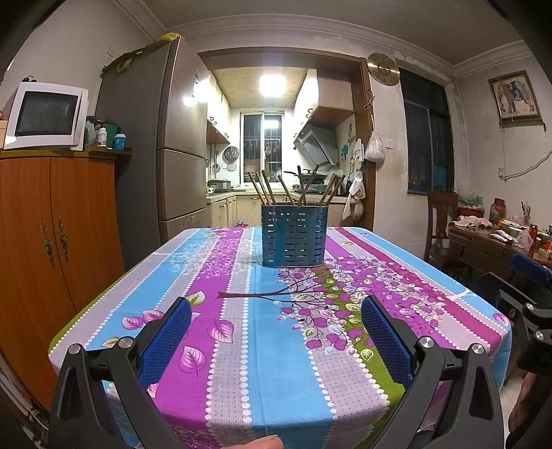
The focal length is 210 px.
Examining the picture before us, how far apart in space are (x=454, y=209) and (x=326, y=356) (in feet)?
7.225

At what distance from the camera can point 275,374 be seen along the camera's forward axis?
192mm

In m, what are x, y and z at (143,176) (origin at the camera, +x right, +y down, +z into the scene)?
(-0.645, -0.287, 0.867)

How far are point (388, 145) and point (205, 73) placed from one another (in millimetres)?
1532

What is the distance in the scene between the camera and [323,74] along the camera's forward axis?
1.566 m

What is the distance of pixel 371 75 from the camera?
1327 mm

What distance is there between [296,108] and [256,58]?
1670 millimetres

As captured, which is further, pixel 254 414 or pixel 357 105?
pixel 357 105

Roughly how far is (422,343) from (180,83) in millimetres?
1279

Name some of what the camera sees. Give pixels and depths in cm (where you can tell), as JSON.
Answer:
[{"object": "white microwave", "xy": [44, 117]}, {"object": "blue slotted utensil holder", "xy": [293, 235], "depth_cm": 46.0}, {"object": "striped floral tablecloth", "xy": [276, 331], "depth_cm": 26.6}, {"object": "wooden cabinet", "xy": [52, 249]}, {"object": "tall fridge", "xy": [165, 138], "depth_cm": 82.5}]

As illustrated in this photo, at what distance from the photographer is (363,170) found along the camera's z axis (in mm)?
1618

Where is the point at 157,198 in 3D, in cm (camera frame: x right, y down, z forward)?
(-56.1, -17.5, 89.2)

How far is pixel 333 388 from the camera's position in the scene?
0.555ft

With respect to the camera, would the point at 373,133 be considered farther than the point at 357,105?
No

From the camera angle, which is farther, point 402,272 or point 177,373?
point 402,272

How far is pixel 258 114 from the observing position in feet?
11.238

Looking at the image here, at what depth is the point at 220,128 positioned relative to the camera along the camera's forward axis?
8.646 feet

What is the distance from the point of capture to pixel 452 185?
1714 mm
